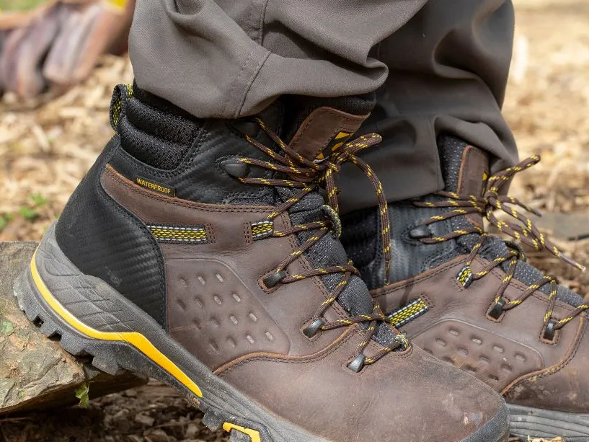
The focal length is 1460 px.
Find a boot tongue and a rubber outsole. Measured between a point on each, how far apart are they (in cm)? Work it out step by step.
Boot tongue: pixel (314, 144), depth: about 88.0 cm
Rubber outsole: pixel (224, 404), depth: about 88.1 cm
Difference across the image: about 16.6 cm
Depth difference = 88.1 - 88.0 = 0.1 cm
Distance = sqrt(difference across the image^2 + depth difference^2) = sqrt(16.6^2 + 0.1^2) = 16.6 cm
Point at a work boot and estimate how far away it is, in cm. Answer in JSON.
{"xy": [254, 301], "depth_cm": 88.4}
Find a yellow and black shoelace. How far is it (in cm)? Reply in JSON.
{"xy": [330, 222], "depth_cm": 91.2}
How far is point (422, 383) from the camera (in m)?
0.867
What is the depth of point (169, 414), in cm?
100.6
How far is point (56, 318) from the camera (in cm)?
92.1
